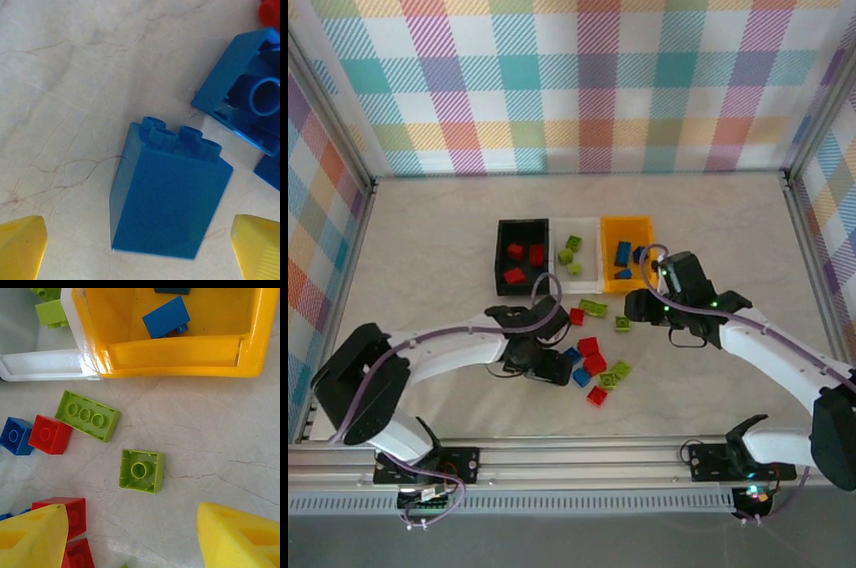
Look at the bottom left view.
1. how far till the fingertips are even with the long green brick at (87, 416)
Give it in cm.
13.8 cm
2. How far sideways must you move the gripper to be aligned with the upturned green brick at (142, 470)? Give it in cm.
1.0 cm to the right
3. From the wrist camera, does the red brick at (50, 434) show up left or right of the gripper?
Left
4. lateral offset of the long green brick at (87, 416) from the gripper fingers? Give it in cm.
4.1 cm to the left
